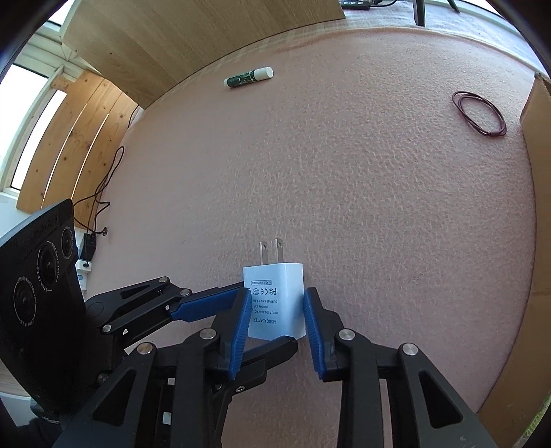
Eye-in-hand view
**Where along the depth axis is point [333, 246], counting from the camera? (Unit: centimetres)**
13.4 cm.

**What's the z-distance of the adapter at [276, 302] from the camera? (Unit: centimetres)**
11.6 cm.

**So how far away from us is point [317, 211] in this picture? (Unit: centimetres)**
14.4 cm.

